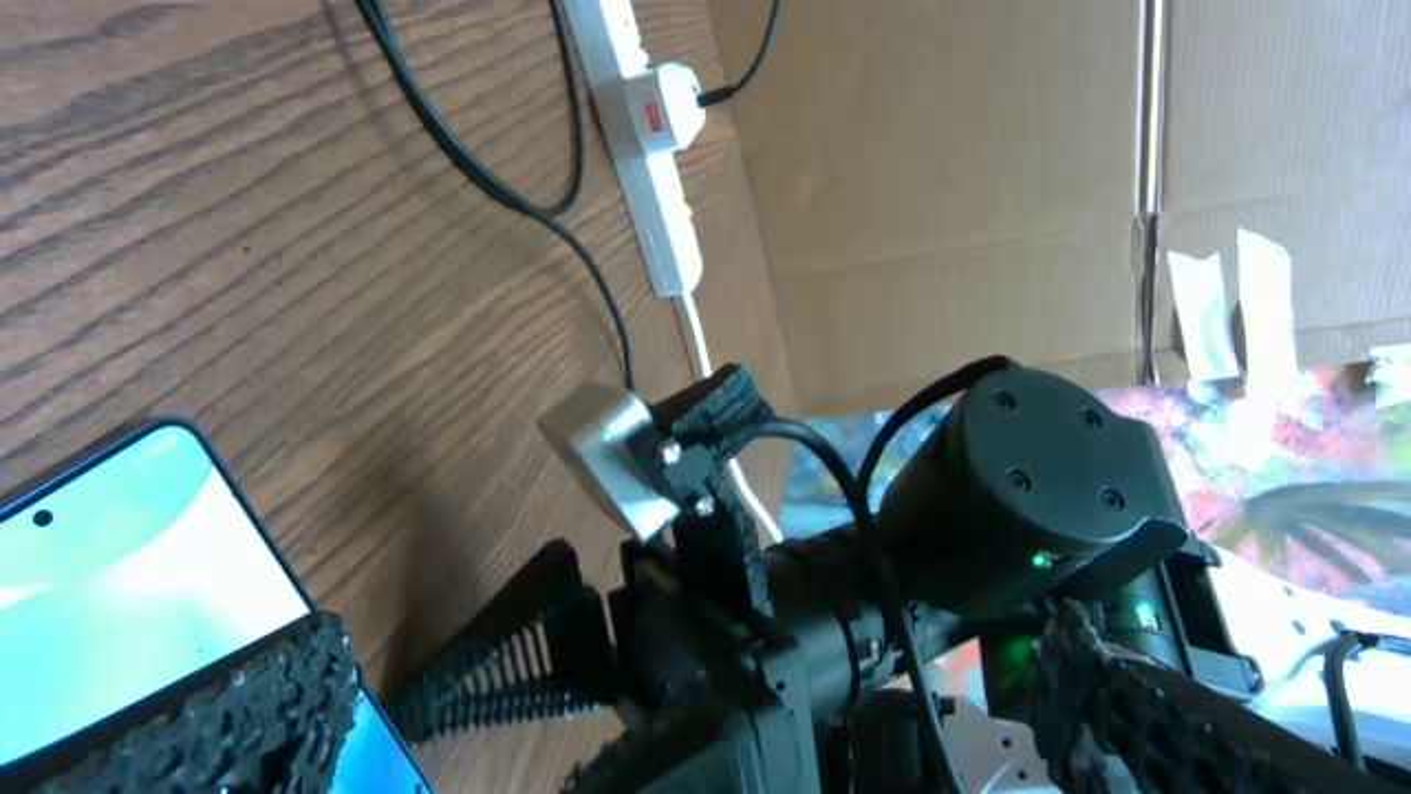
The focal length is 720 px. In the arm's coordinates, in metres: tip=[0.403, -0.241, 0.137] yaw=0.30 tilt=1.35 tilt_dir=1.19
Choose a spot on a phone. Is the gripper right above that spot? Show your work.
Phone: at (148, 583)
Going straight down, the gripper lands at: (13, 662)
Error right in the image ≈ 0.020 m
Error up in the image ≈ 0.018 m
Image right, in the arm's axes = (cos(yaw), sin(yaw)) = (cos(0.30), sin(0.30)) = (0.955, 0.296)
Image up, in the arm's axes = (-sin(yaw), cos(yaw)) = (-0.296, 0.955)
Move = error right * image right + error up * image up = 0.020 * (0.955, 0.296) + 0.018 * (-0.296, 0.955) = (0.014, 0.023) m
New position = tip + move = (0.403, -0.241) + (0.014, 0.023) = (0.417, -0.218) m
Length of the move = sqrt(0.014^2 + 0.023^2) = 0.027 m
Lined up (within 0.02 m)? 0.027 >= 0.02, so no
